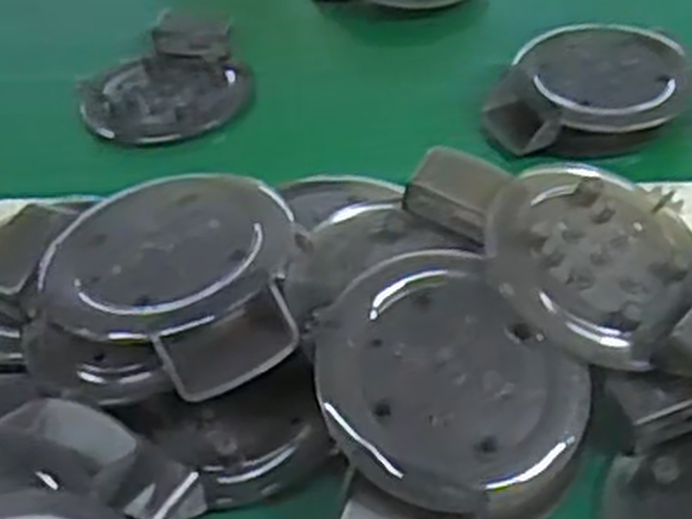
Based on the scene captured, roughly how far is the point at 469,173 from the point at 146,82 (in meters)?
0.23

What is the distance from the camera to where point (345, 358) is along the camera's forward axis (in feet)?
1.07

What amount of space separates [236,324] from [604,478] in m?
0.14

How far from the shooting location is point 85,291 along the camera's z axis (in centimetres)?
34.9

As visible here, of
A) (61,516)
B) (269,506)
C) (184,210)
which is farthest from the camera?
(184,210)

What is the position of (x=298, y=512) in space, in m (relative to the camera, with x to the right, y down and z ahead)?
(-0.016, 0.086, 0.341)

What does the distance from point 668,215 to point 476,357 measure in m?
0.11

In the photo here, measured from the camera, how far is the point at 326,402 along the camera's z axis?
318 millimetres

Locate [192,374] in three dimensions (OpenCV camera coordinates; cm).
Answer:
(-5.0, 3.8, 33.2)

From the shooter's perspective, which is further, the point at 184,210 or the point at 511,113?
the point at 511,113

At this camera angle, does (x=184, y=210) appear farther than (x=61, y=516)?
Yes

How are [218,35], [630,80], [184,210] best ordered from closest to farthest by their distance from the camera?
[184,210] → [630,80] → [218,35]

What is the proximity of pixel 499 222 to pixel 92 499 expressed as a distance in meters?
0.16

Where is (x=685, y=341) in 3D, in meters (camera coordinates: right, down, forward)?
(0.113, 0.028, 0.323)

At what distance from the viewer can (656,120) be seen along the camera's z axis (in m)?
0.47

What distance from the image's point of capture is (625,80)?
18.57 inches

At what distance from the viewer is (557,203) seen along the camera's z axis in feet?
1.22

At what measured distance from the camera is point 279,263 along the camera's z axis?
0.35 metres

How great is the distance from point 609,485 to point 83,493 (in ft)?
0.55

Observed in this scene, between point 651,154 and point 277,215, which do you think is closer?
point 277,215

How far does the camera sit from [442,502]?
0.31 m

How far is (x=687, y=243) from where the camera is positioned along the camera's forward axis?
1.227 feet

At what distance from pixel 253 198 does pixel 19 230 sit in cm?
9.1
